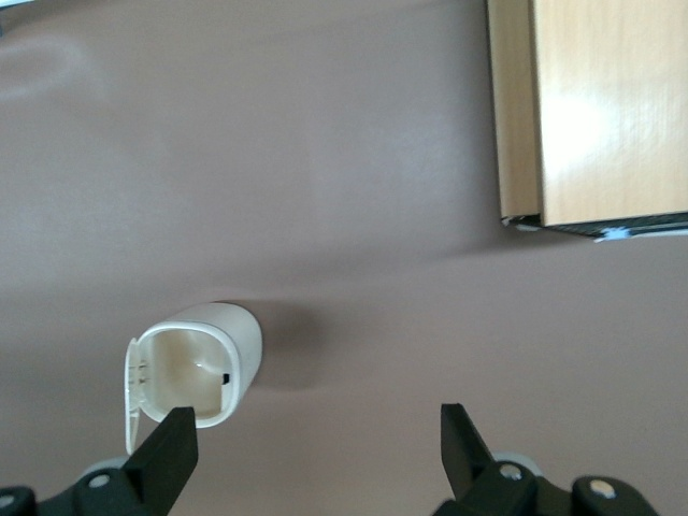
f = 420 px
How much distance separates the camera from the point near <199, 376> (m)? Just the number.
0.612
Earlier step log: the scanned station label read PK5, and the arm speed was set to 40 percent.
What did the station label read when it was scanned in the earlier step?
PK5
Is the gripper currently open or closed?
The gripper is open.
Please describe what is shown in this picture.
A black two-fingered gripper is seen above a plain greyish-beige surface, with an open, white, rounded container near the left finger and a light wooden box-like object at the upper right.
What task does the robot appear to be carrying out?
The gripper may be approaching the open white container, although the exact task is not clear.
